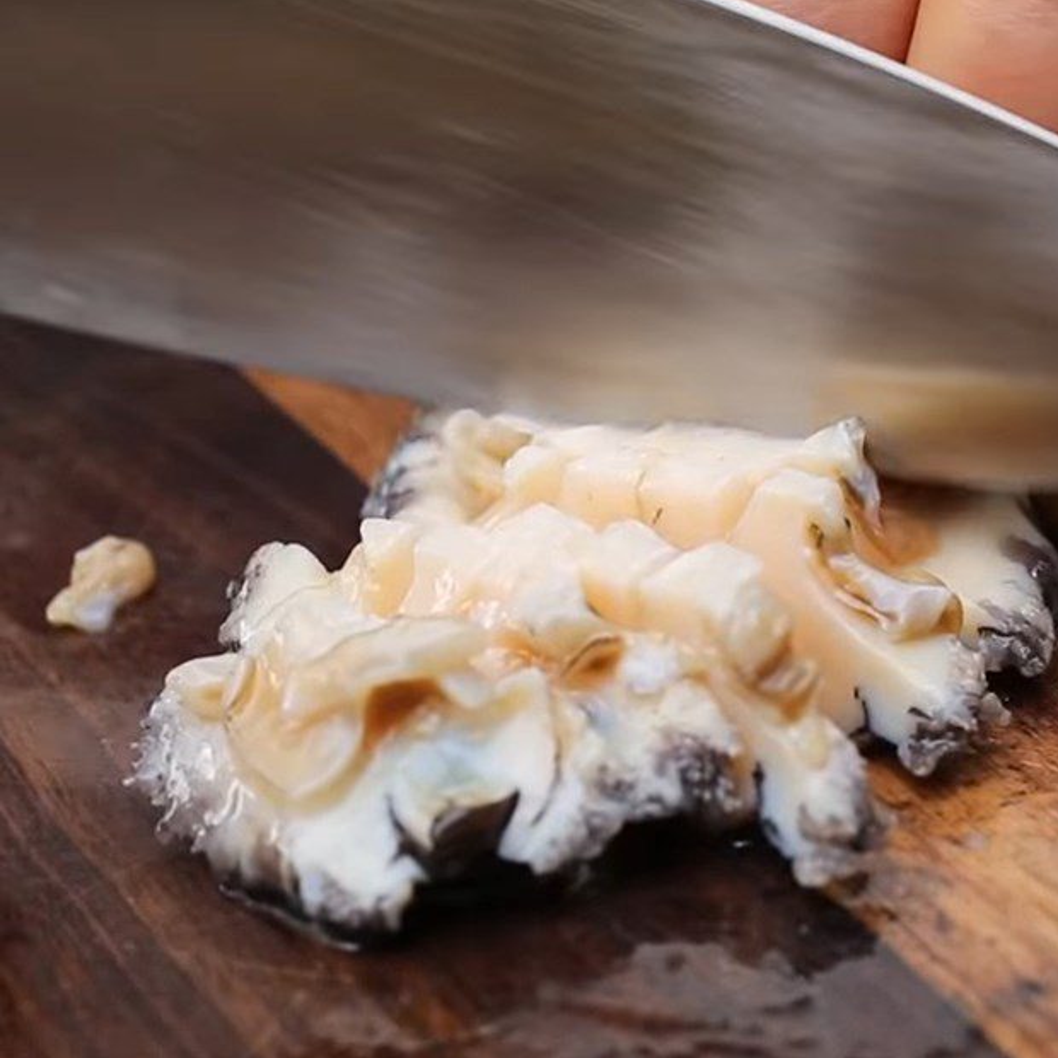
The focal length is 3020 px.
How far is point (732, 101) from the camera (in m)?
0.205
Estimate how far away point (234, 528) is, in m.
0.233
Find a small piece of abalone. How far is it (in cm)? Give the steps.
Position in the image: (587, 657)
Endpoints: (144, 753), (1052, 555)
Apparent span = sqrt((1052 - 144)^2 + (753 - 555)^2) = 929 px
Real span ≈ 6.0 cm
Distance = focal length * real span / apparent span = 3020 * 6.0 / 929 = 19.5 cm
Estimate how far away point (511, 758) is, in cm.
18.8
